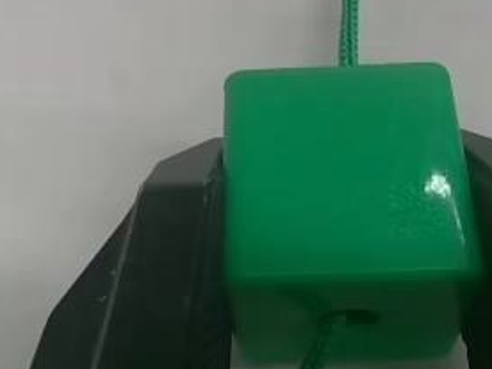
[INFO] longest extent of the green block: 1.5 inches
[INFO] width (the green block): 1.0 inches
